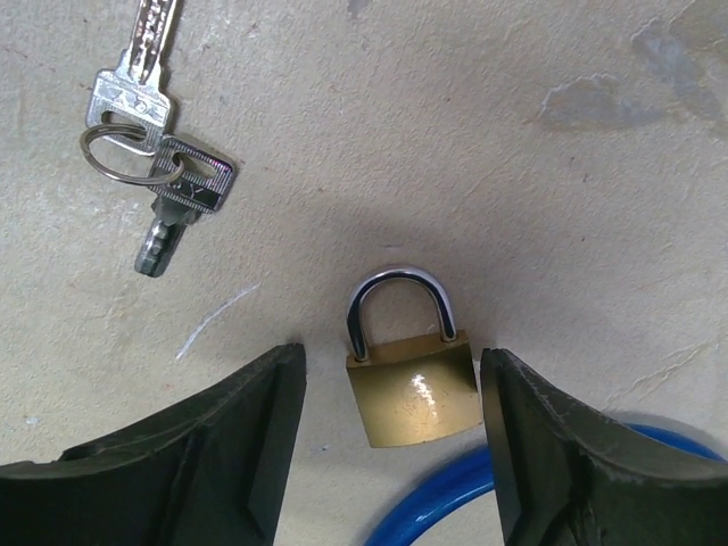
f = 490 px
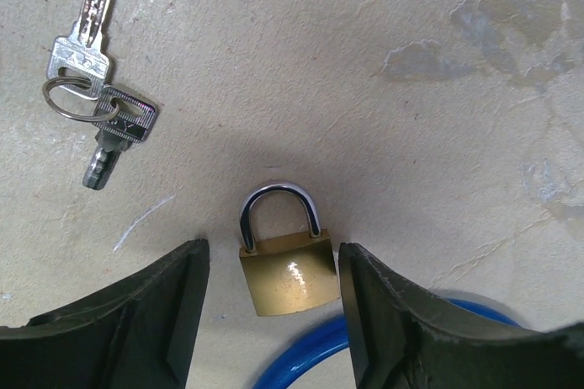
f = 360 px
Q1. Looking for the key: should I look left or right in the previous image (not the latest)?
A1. left

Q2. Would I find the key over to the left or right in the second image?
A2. left

